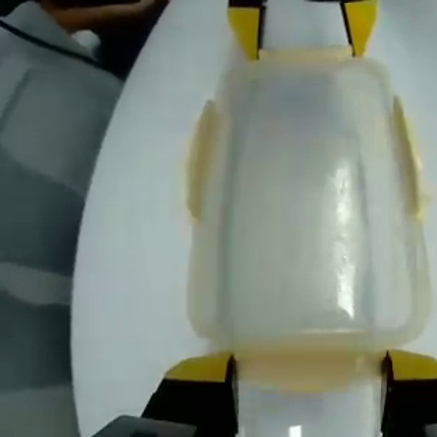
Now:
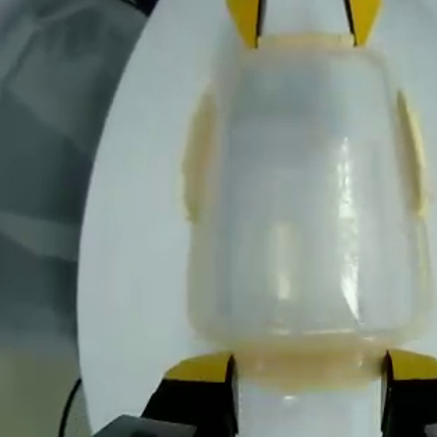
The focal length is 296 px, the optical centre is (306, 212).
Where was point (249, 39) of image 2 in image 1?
moved
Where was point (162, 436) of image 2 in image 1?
on the gripper
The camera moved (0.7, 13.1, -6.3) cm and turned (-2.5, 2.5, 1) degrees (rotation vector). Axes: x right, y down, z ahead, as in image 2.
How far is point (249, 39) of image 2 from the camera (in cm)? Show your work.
Same point in image 1: it moved, so can't triangulate
Depth by eye ≈ 16.2 cm
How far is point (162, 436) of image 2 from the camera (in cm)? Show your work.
Same point in image 1: it moves with the camera, so can't triangulate
Depth by eye ≈ 4.8 cm
